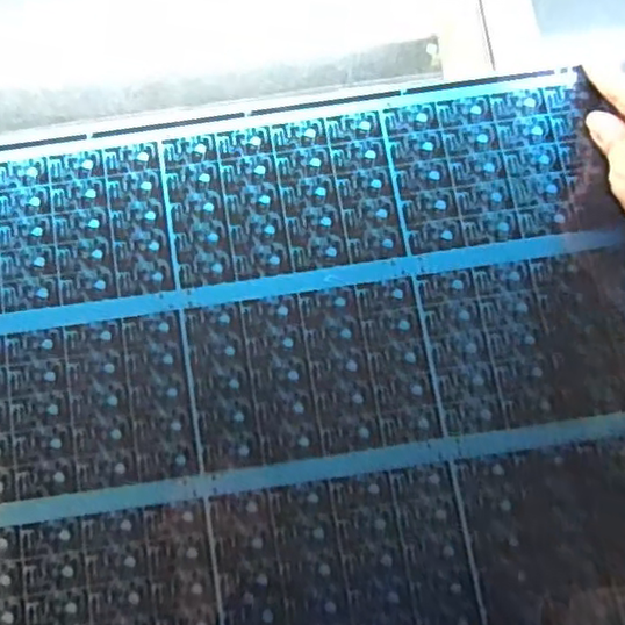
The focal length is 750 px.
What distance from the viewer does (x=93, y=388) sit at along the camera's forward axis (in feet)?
1.426

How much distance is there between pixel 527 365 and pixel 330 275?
0.126 meters

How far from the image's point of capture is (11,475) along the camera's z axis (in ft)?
1.393

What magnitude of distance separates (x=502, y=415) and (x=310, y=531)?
0.422 feet

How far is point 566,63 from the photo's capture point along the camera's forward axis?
0.492 metres

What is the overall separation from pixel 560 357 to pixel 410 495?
0.392 feet

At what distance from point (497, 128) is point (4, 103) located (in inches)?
12.42

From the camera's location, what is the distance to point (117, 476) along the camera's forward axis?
1.417 ft

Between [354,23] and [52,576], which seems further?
[354,23]

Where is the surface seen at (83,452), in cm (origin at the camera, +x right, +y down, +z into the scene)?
(-13.2, 7.9, 43.1)

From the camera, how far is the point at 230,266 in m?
0.451

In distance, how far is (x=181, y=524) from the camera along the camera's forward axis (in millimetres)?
435

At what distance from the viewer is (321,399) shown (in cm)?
45.0

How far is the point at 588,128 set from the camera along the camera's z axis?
482 millimetres

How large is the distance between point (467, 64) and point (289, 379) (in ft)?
0.770

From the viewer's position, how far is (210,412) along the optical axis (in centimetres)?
44.0

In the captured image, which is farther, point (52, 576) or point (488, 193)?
point (488, 193)

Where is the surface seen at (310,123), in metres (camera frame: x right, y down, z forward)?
(-0.001, -0.120, 0.466)

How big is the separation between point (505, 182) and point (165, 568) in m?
0.304

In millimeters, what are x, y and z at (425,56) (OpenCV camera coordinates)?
(74, -169, 487)
